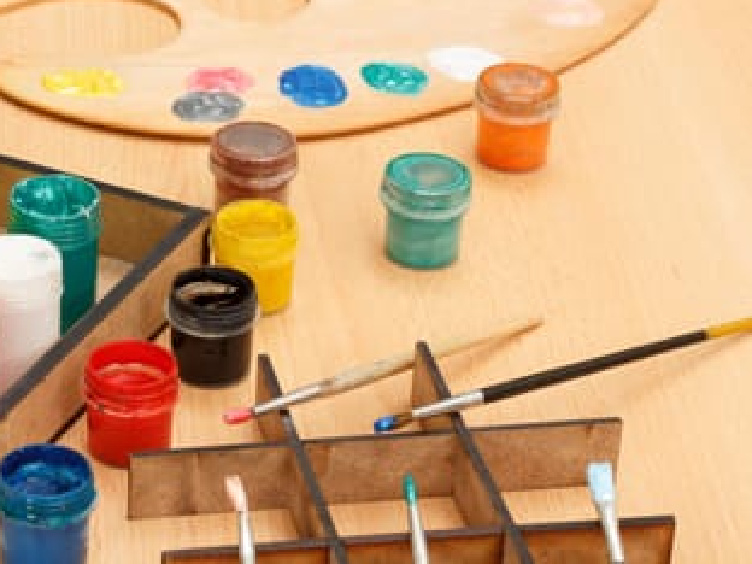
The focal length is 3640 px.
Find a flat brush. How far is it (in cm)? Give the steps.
Position in the image: (372, 372)
Opposite edges: (225, 420), (541, 319)
Size in the image = sqrt((541 - 225)^2 + (420 - 319)^2) = 332 px
Real size ≈ 11.6 cm
Distance from the camera = focal length * real size / size in the image = 3640 * 11.6 / 332 = 127.2 cm
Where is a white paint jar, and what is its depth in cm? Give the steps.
Position in the image: (18, 297)
Opposite edges: (15, 235), (20, 374)
Size in the image = sqrt((20 - 15)^2 + (374 - 235)^2) = 139 px
Real size ≈ 4.8 cm
Distance from the camera = focal length * real size / size in the image = 3640 * 4.8 / 139 = 125.7 cm
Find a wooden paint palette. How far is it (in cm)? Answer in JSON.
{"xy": [331, 15], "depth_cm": 152.4}
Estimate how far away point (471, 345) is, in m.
1.298
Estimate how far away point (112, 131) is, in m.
1.445
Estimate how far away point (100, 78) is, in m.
1.473
